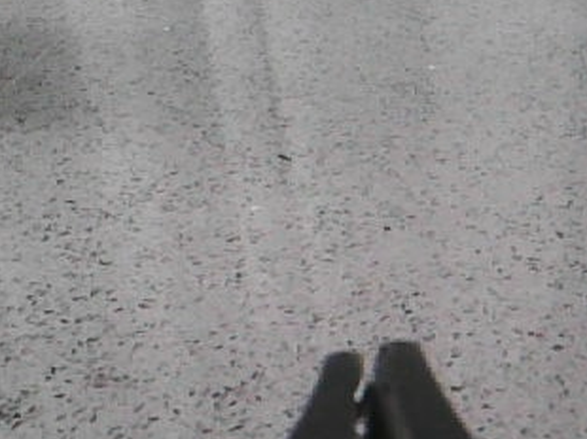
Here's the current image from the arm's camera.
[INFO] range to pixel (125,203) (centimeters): 30.5
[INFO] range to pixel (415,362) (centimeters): 10.9
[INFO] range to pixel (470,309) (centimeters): 24.9
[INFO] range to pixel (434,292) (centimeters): 25.7
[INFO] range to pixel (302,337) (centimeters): 24.4
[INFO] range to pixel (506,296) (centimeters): 25.3
